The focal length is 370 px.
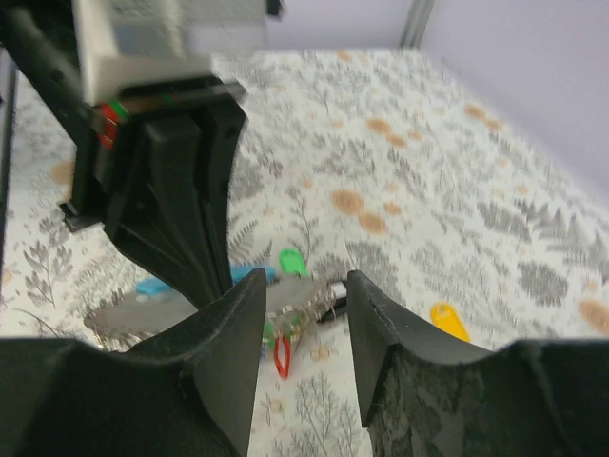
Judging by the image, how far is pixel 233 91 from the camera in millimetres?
186

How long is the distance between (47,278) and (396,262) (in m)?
0.320

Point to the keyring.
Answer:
[309, 303]

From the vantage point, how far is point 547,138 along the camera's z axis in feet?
1.952

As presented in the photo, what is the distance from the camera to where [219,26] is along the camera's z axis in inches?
4.68

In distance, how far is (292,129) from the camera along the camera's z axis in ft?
1.679

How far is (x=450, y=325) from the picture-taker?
13.21 inches

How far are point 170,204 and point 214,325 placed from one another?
0.097 metres

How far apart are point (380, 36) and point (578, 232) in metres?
0.545

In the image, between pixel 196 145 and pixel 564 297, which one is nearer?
pixel 196 145

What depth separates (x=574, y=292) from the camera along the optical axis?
15.64 inches

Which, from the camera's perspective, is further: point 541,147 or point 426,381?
point 541,147

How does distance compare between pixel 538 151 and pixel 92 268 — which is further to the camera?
pixel 538 151

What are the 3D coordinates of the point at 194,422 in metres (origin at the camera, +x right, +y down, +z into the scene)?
(-0.019, 0.032, 0.062)

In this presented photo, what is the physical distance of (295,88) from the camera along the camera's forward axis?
23.10 inches

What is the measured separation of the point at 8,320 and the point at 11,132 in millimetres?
248

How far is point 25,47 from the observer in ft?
0.572

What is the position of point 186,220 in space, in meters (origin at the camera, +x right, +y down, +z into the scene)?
(-0.059, -0.006, 0.181)
